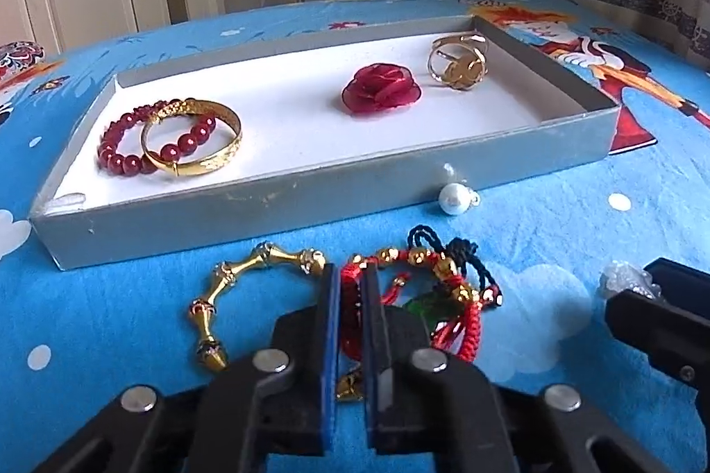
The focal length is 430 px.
The physical length of the red fabric flower @ (x=380, y=87) comes to roughly forty-four millimetres.
Looking at the pearl @ (x=454, y=200) and the red fabric flower @ (x=380, y=87), what sits nearer the lens is the pearl.
